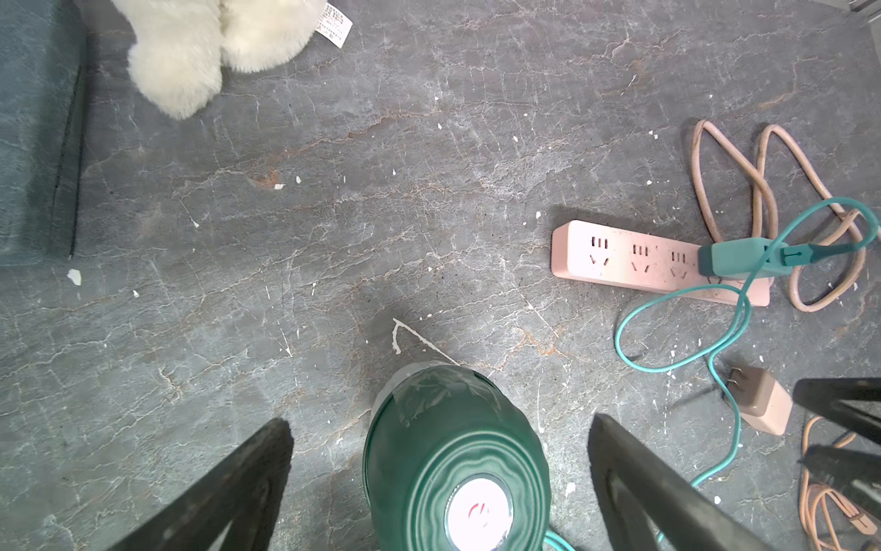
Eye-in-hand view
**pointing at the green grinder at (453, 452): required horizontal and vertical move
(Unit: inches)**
Right: 0.2 in and down: 1.2 in

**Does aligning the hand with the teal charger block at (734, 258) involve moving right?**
Yes

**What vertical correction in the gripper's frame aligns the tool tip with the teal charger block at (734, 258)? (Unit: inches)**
Down: 0.9 in

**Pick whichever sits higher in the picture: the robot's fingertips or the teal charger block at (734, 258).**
The teal charger block at (734, 258)

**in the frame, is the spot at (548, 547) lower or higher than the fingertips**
Lower

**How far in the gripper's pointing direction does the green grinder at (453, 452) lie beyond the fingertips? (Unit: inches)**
About 0.6 in

